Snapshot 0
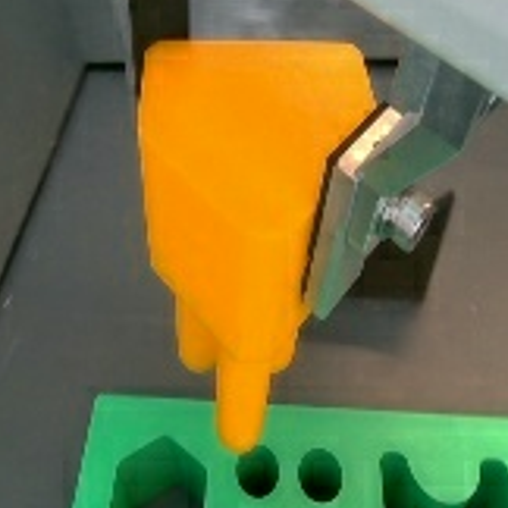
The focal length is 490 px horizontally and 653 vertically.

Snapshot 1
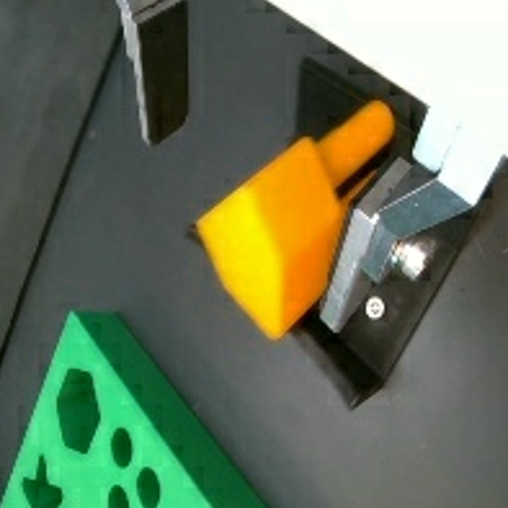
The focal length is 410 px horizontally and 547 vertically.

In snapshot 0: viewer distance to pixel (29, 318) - 0.362 meters
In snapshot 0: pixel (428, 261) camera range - 0.345 meters
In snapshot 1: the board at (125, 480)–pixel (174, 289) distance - 0.118 meters
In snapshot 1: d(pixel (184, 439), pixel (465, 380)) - 0.181 meters
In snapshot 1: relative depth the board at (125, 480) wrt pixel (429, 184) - 0.177 meters
